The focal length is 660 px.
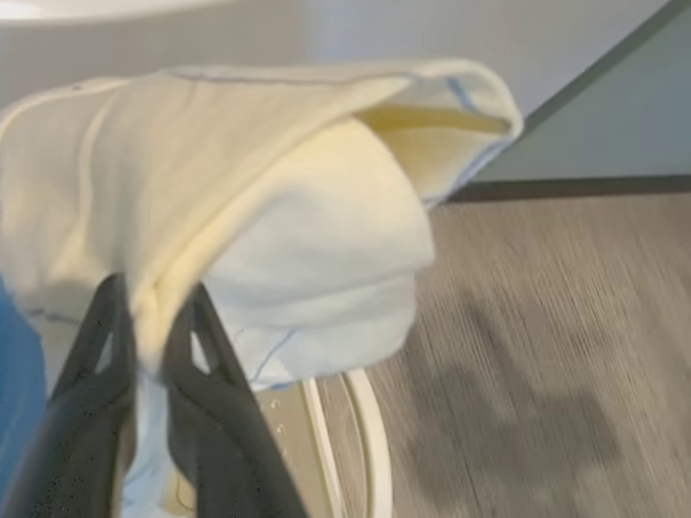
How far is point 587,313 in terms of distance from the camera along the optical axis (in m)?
0.621

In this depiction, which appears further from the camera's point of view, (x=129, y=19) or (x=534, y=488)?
(x=534, y=488)

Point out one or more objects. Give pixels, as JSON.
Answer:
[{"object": "yellow garment", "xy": [237, 183]}]

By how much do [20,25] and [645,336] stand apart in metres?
0.573

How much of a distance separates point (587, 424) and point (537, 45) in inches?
13.53

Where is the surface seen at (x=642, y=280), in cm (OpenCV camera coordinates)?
(25.2, 1.5, 66.2)

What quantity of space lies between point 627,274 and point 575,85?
296 mm

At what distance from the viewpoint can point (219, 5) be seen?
0.828 feet

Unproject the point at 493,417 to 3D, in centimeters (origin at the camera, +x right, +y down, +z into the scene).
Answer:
(10.5, 11.7, 55.0)

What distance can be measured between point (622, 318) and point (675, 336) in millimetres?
53

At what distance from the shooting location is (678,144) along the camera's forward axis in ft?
1.729

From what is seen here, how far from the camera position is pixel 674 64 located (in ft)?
1.319

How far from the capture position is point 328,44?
0.294 meters

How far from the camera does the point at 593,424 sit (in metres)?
0.586

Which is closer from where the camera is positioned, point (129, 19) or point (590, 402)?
point (129, 19)

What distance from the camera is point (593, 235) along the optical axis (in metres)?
0.657

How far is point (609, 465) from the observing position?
0.578 m
